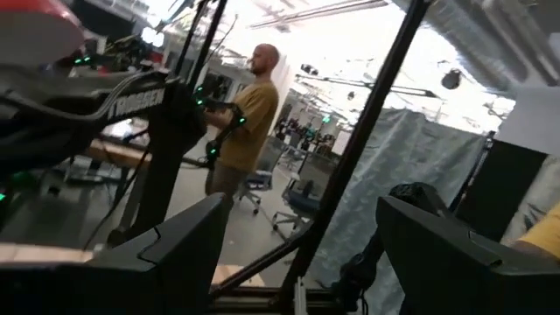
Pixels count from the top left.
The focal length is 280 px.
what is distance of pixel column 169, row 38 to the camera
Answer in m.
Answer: 4.51
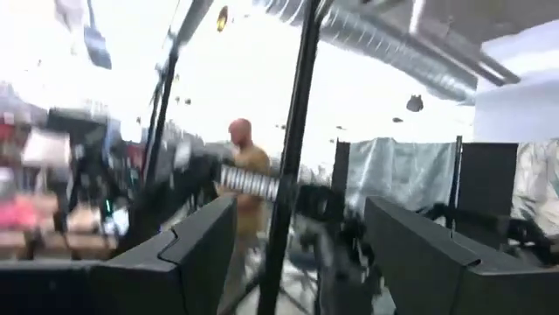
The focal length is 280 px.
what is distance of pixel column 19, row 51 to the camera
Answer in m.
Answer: 3.60
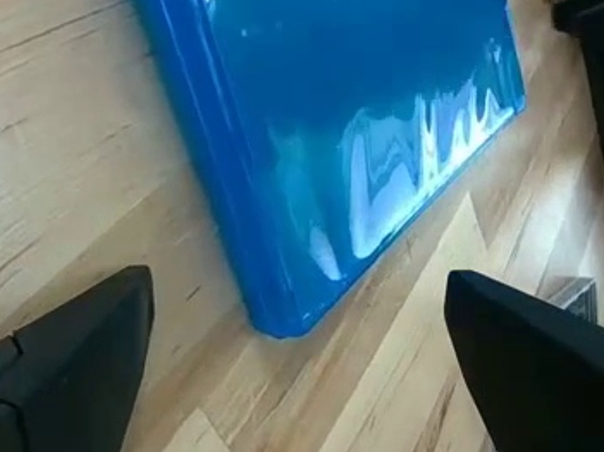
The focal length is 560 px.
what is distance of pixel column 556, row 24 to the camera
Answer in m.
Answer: 0.22
